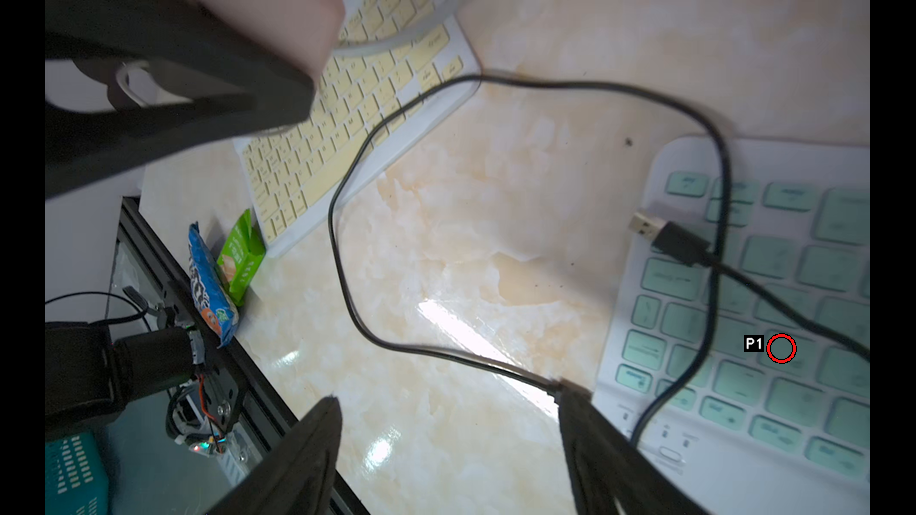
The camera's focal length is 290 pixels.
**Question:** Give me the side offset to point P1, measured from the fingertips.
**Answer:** right by 138 millimetres

